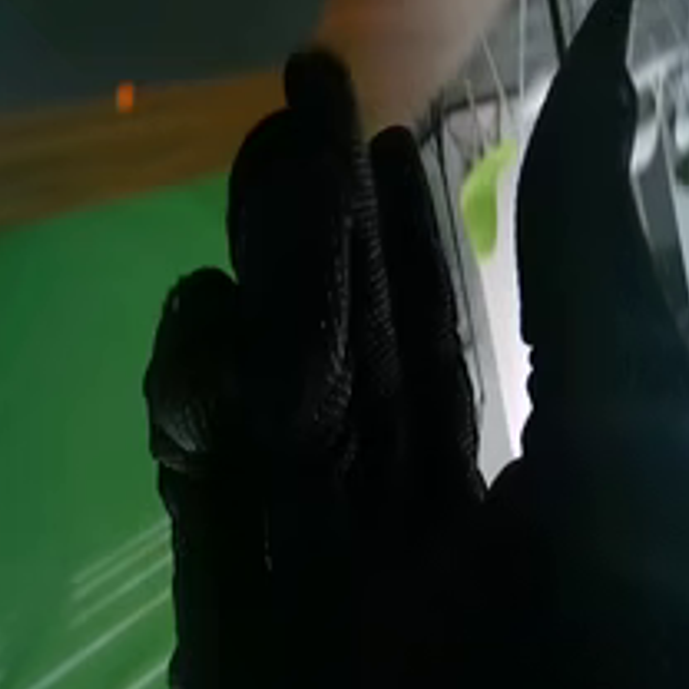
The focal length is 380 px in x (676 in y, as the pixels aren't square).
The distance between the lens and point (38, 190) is 33.1 centimeters.
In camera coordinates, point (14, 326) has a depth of 37.6 centimeters.
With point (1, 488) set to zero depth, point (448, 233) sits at 241.5 centimeters.
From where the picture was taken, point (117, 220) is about 41.7 centimeters away.
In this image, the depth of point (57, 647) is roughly 39.2 centimeters.
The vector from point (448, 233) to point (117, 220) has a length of 261.4 centimeters.
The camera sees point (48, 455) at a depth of 38.7 centimeters.
